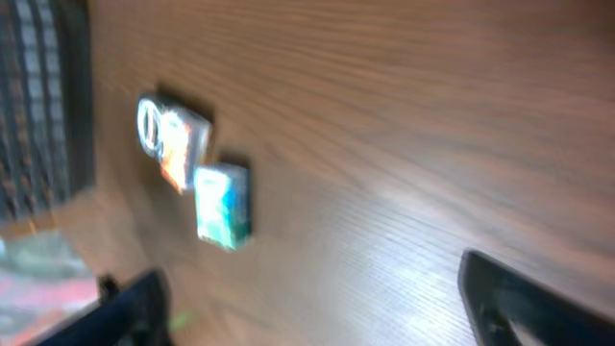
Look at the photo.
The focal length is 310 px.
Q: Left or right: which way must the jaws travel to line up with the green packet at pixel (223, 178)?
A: Left
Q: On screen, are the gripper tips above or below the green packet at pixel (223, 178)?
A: Below
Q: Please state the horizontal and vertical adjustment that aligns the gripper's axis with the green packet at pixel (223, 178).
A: Left by 0.073 m, then down by 0.049 m
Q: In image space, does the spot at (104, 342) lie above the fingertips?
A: No
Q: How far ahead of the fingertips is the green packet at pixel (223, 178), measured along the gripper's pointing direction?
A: 0.177 m
